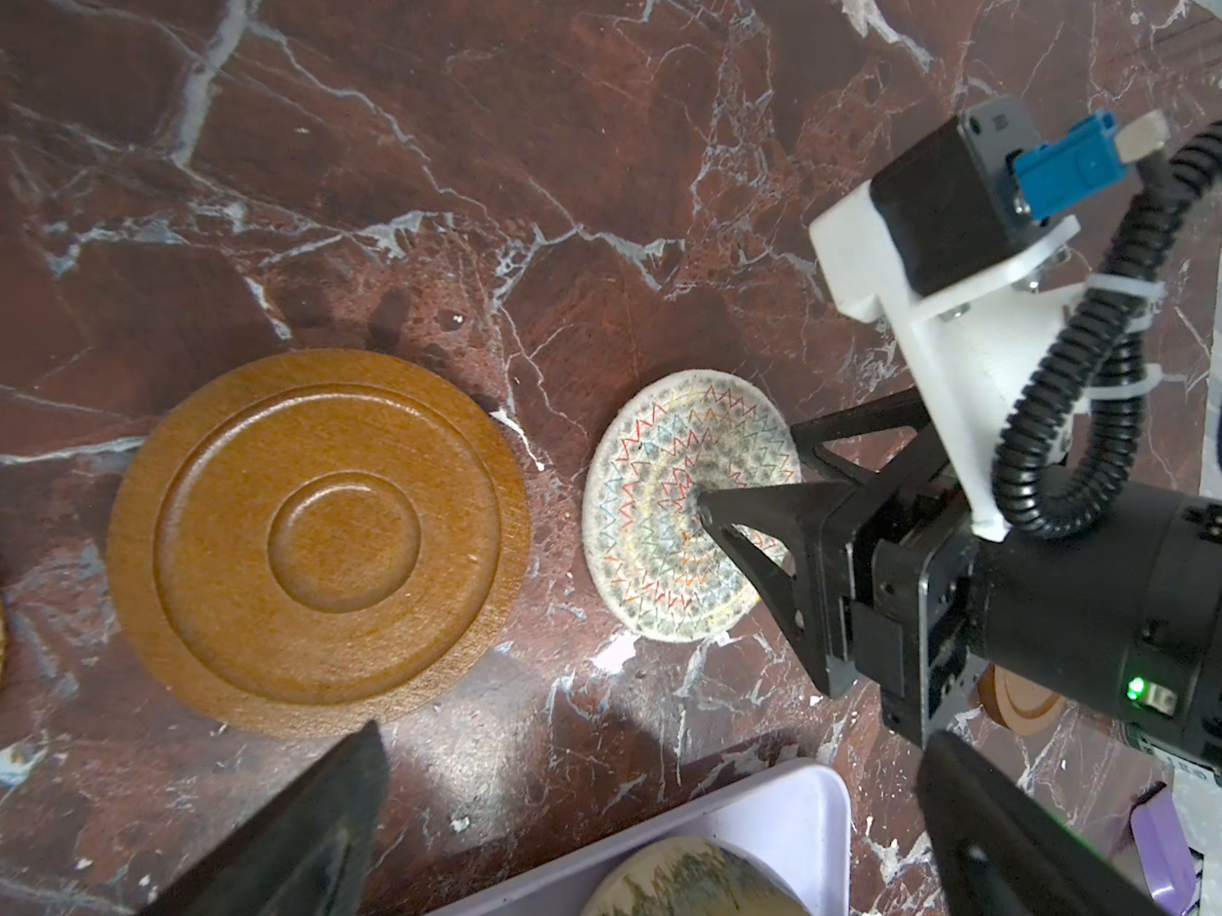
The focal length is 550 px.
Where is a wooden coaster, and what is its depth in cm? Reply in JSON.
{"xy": [317, 538], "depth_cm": 16.6}
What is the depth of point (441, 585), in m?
0.181
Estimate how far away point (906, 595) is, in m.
0.136
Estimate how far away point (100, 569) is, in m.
0.148
